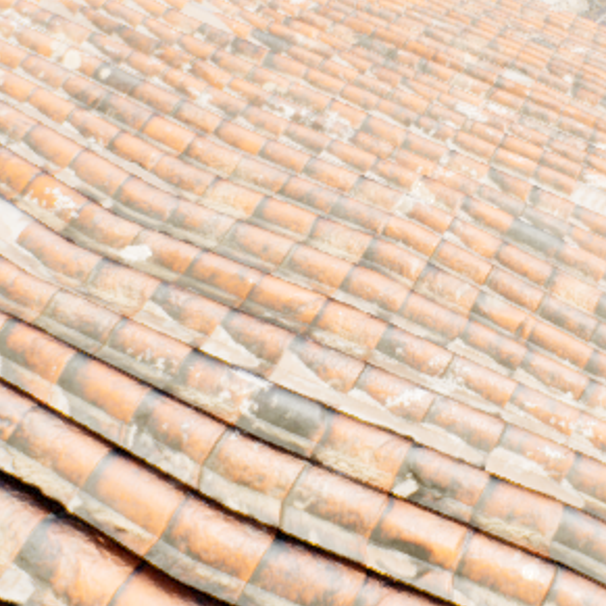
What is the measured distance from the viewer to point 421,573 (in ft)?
5.50

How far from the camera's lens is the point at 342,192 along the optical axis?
2773mm

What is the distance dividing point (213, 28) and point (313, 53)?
55 centimetres

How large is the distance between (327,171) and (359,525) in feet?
5.05

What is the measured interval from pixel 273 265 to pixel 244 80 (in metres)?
1.43

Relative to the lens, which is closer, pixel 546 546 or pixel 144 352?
pixel 546 546

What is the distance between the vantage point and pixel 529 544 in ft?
5.74

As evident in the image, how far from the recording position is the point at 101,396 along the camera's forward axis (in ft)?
6.15

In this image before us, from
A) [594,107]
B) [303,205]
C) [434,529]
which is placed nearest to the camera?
[434,529]

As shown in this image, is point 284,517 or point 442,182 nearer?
point 284,517

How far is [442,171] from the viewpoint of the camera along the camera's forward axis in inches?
118

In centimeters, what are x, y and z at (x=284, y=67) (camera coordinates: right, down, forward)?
(-9, -125, 348)

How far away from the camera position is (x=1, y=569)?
5.25 ft

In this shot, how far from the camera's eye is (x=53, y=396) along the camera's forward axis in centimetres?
190

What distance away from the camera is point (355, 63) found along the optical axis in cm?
368

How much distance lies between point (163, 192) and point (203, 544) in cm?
128

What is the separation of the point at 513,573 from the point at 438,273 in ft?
3.53

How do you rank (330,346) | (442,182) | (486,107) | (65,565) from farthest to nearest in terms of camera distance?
1. (486,107)
2. (442,182)
3. (330,346)
4. (65,565)

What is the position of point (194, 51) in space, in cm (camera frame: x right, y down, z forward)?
(-54, -131, 345)

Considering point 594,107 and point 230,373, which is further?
point 594,107

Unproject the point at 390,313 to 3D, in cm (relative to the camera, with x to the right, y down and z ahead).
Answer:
(31, 3, 229)

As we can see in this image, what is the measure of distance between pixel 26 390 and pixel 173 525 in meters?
0.55

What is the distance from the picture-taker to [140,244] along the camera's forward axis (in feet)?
7.55
